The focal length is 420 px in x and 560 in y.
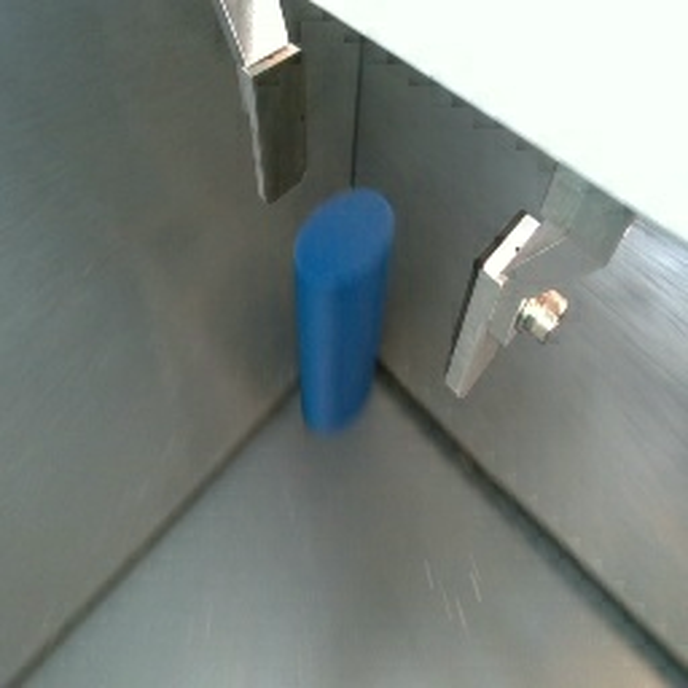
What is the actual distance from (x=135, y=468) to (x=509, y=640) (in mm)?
197

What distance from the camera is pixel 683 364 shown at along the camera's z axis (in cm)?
19.5

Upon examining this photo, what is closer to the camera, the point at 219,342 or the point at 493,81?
the point at 493,81

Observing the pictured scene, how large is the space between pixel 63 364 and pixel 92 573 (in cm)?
7.8

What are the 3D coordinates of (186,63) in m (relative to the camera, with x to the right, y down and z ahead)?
(-0.078, -0.111, 0.218)

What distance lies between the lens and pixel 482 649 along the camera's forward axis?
0.20m

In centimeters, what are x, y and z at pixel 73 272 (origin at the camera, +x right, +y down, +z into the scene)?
(-12.1, -2.6, 19.3)

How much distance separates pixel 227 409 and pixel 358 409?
78 millimetres

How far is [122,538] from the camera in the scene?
8.22 inches

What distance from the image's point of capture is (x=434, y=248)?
0.25 m

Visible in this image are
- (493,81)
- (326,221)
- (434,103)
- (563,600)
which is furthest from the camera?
(434,103)

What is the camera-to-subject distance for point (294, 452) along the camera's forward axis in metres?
0.25

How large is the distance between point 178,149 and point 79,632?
0.612ft

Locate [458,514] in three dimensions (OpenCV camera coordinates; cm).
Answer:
(6.9, 7.0, 23.5)

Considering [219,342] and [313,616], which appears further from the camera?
[219,342]

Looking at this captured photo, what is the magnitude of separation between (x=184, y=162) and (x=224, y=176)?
0.85 inches

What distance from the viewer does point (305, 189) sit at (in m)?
0.26

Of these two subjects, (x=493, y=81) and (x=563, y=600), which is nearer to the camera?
(x=493, y=81)

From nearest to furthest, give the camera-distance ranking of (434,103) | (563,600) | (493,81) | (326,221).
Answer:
(493,81)
(326,221)
(563,600)
(434,103)

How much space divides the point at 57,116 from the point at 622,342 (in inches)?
10.97

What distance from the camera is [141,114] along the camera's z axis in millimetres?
207

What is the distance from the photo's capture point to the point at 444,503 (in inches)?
9.35

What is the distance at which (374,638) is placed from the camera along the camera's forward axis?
206mm
